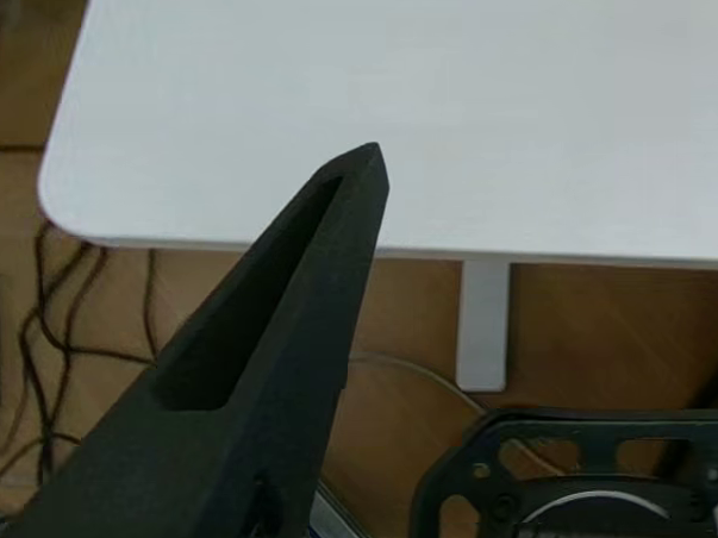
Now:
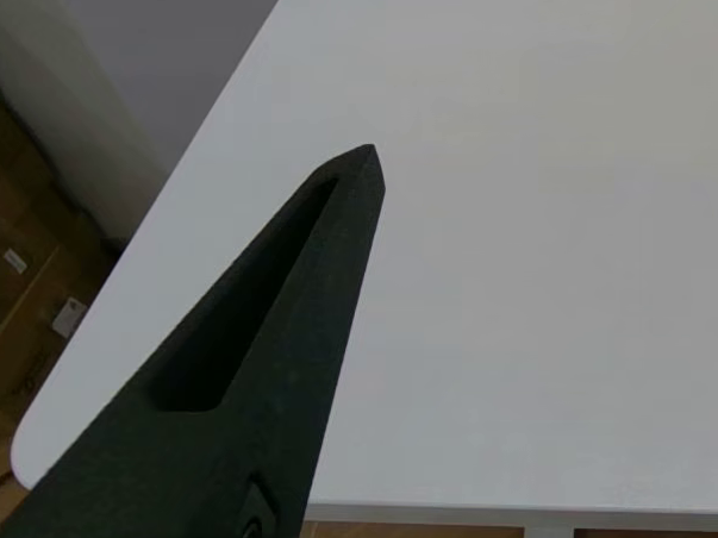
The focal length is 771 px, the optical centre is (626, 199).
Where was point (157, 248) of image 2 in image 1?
[123, 6]
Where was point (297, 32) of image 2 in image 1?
out of view
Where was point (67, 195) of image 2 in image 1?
out of view
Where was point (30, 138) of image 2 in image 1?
out of view
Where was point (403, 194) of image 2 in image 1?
out of view
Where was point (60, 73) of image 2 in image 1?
out of view
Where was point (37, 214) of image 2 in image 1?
out of view
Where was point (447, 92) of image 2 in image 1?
out of view
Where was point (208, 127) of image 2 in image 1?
out of view
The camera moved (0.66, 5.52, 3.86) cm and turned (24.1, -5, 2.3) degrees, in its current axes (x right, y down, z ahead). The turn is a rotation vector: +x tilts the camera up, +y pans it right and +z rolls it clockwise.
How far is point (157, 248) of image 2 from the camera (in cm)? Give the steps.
Same point in image 1: (123, 6)
Lens distortion: small
Corrected for the turn = (123, 6) rotated by (-24.1, 5, -2.3) degrees = (218, 355)
Shift in y = 355 - 248 = 107 px
Pixels from centre = 355 - 199 = 156 px
Depth = (focal length · move down - pixels from centre · move ahead) / shift = (771 · 5.52 - 156 · 3.86) / 107 = (4255.92 - 602.16) / 107 = 3653.76 / 107 = 34.1 cm
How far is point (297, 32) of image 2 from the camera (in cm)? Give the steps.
Same point in image 1: out of view, so can't triangulate
Estimated depth ≈ 47.0 cm
